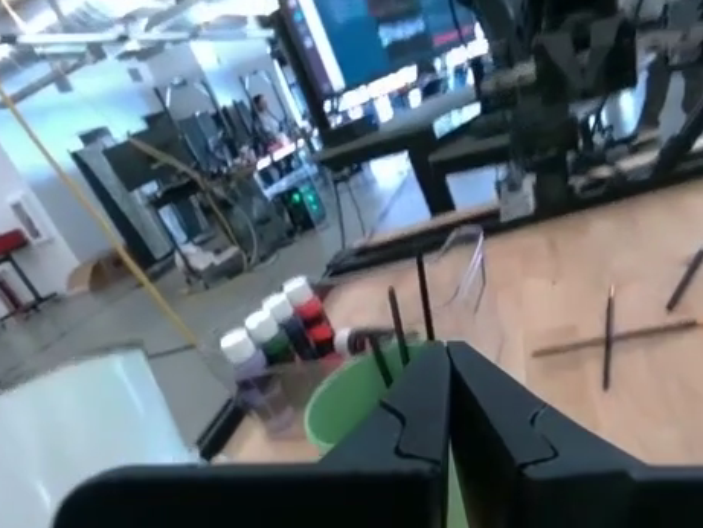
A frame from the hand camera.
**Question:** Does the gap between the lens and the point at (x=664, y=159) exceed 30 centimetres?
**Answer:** Yes.

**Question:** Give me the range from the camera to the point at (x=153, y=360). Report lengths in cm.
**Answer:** 338.7

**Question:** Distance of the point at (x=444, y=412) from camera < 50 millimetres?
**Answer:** No.

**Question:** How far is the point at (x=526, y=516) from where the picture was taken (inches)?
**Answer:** 2.2

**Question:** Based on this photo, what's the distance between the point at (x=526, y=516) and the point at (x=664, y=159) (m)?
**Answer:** 0.714

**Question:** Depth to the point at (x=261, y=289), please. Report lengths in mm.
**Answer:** 3862

